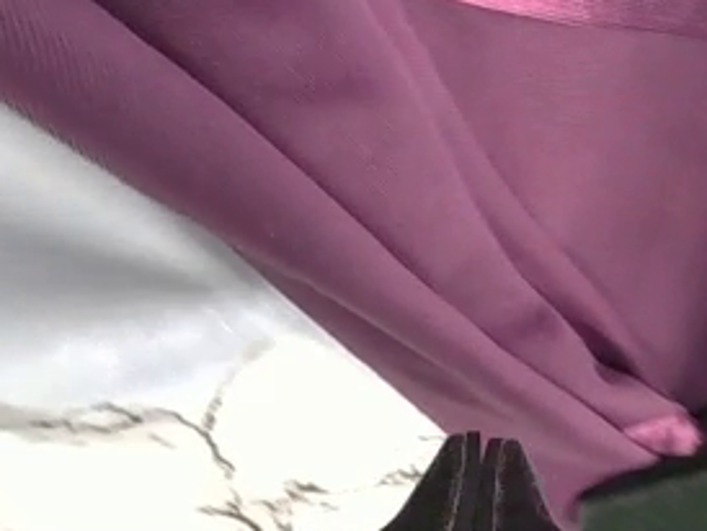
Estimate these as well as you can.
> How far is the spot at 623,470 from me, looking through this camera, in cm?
19.9cm
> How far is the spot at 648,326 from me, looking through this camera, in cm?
20.7cm
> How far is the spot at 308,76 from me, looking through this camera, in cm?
14.0cm
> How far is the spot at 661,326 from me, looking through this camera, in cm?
20.8cm
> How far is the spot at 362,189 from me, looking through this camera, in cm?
14.8cm
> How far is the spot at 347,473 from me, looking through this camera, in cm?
19.0cm
